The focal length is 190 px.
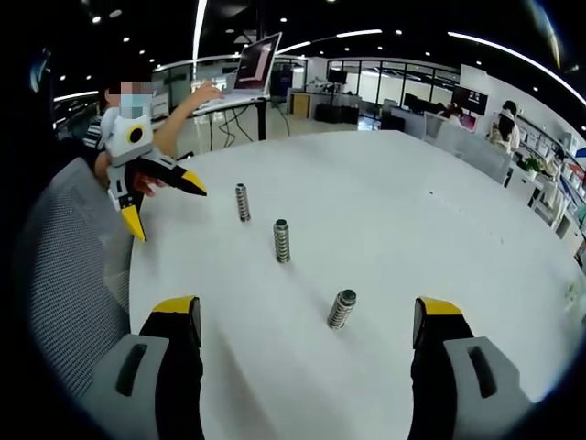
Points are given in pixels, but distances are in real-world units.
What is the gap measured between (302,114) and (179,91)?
3.40 m

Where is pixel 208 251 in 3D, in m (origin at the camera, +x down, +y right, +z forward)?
(0.046, -0.123, 0.237)

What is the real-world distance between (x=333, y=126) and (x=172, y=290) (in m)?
4.24

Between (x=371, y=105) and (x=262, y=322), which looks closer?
(x=262, y=322)

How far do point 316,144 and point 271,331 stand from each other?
570 millimetres

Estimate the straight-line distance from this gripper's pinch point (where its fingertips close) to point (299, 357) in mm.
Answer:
64

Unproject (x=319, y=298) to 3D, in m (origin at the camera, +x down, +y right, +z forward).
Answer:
(0.085, 0.020, 0.191)

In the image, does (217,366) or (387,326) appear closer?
(217,366)

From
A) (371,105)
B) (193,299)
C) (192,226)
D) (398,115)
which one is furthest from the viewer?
(371,105)

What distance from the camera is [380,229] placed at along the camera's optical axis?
0.916 feet

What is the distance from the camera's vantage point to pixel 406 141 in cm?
77.0

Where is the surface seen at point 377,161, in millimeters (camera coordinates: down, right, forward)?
(-158, 221, 508)

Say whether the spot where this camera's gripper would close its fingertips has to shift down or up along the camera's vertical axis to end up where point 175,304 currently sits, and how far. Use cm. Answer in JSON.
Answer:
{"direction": "up", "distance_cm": 2.2}

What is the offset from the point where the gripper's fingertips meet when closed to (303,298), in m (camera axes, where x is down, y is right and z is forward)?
(0.023, -0.001, 0.065)

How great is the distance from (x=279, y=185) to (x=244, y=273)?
8.28 inches

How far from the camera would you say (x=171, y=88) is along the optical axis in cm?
337.4

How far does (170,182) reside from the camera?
9.71 inches

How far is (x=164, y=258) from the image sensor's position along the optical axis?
0.22 meters

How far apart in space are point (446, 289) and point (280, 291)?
0.21 metres

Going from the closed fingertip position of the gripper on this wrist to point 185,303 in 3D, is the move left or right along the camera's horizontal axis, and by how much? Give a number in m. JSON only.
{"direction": "left", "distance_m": 0.057}

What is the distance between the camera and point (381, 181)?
1.352 feet

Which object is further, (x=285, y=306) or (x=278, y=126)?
(x=278, y=126)

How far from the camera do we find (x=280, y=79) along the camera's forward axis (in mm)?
4302

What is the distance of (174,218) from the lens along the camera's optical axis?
0.29 meters

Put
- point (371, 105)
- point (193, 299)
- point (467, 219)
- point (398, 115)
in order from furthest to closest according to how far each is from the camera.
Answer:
point (371, 105) → point (398, 115) → point (467, 219) → point (193, 299)

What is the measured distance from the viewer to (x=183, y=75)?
11.006 feet

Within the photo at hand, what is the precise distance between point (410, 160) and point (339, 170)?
0.30 metres
